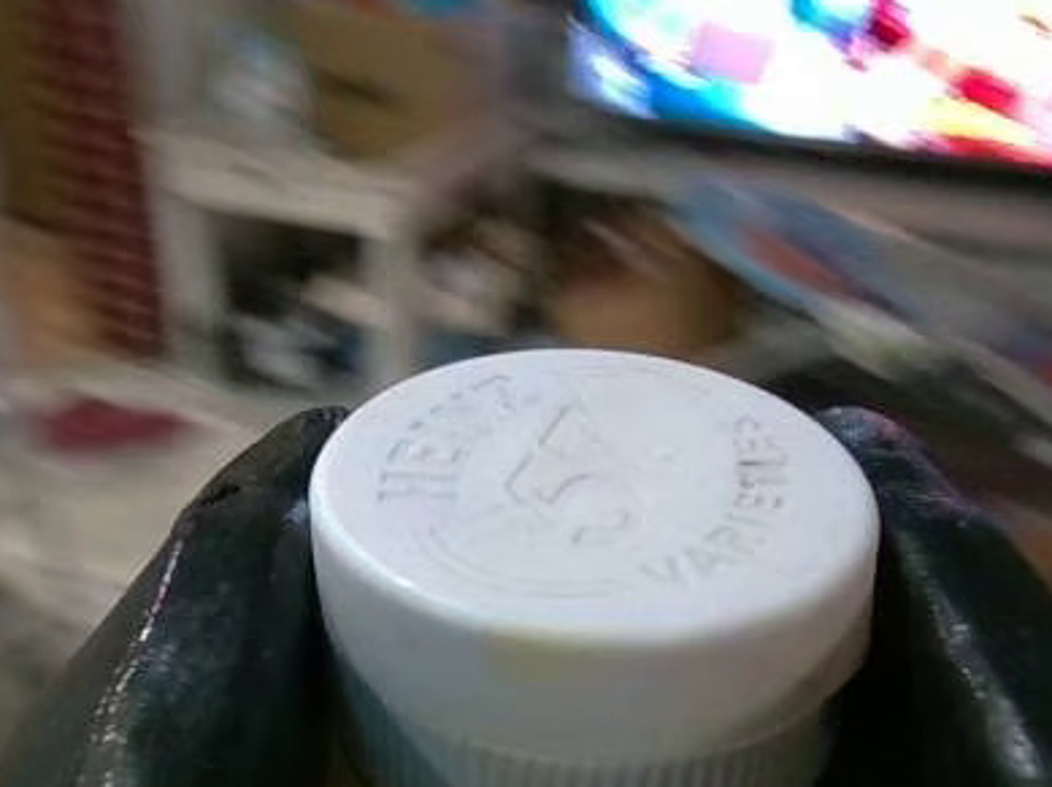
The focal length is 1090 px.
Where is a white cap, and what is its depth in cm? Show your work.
Position in the image: (596, 563)
Edge pixels: (325, 612), (866, 612)
Span in the image = 866 − 325 = 541 px
Physical span ≈ 3.3 cm
Depth = focal length × physical span / span in the image = 1090 × 3.3 / 541 = 6.6 cm
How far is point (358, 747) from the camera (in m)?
0.070
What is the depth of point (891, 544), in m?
0.070
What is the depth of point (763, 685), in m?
0.062
